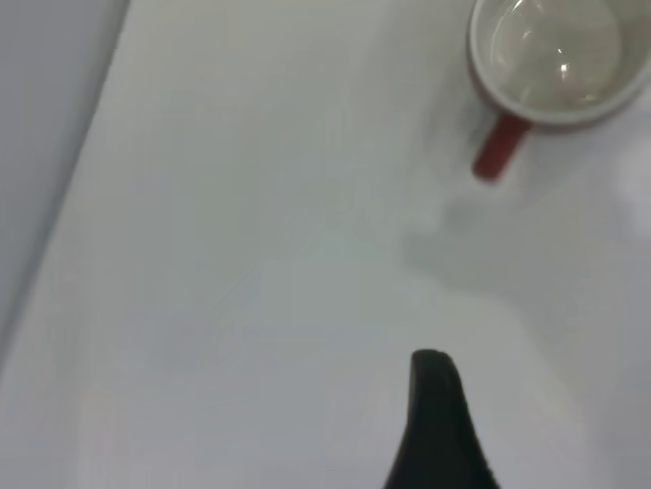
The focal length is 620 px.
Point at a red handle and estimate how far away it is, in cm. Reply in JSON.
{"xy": [505, 138], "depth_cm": 34.5}
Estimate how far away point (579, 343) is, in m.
0.386
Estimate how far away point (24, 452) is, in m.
0.539
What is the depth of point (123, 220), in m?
0.471
